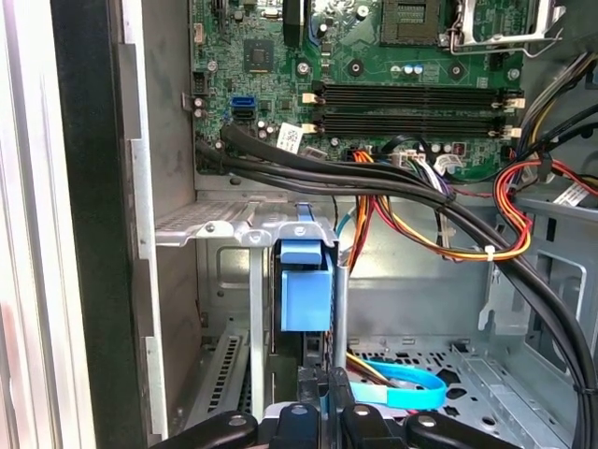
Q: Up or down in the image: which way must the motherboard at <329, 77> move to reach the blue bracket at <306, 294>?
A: Down
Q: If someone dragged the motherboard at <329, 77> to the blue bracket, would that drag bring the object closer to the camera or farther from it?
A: Closer
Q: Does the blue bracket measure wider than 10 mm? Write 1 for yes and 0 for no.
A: 1
